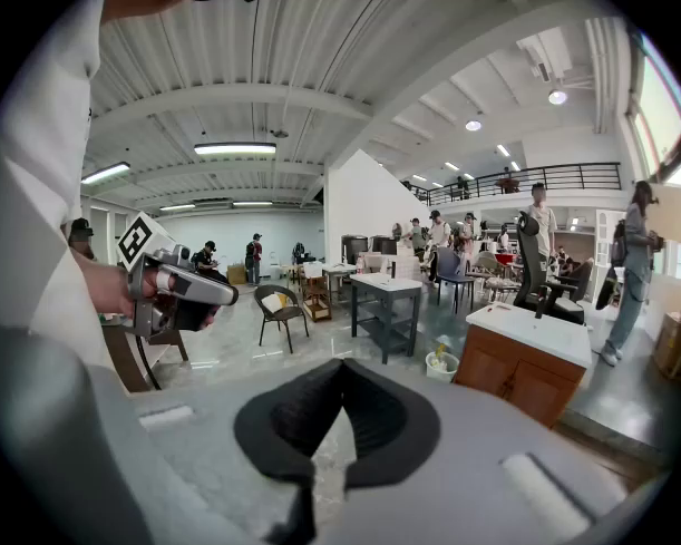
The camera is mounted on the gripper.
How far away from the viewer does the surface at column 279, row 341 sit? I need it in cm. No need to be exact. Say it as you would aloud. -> One hundred ninety-eight centimetres
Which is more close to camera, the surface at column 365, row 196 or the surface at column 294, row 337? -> The surface at column 294, row 337
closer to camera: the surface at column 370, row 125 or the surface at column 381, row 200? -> The surface at column 370, row 125
